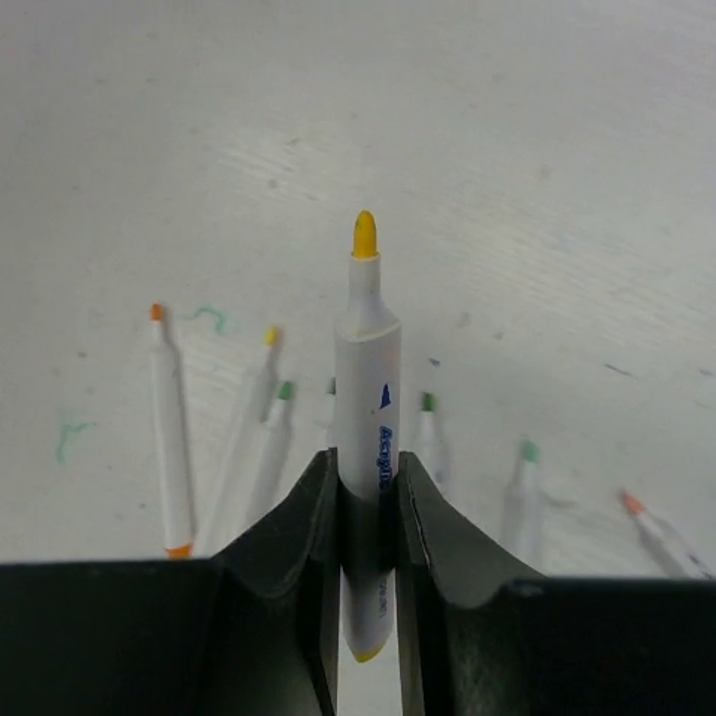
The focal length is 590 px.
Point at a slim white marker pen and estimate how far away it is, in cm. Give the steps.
Location: (366, 328)
Endpoints: (336, 437), (397, 437)
Size in pixels = 397 - 336 = 61 px
Real size ≈ 1.3 cm
Depth = focal length · real size / size in pixels = 590 · 1.3 / 61 = 12.6 cm
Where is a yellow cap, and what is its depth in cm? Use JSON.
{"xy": [366, 231], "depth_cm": 12.6}
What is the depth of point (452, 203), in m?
0.233
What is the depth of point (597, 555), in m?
0.236
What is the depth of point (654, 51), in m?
0.218
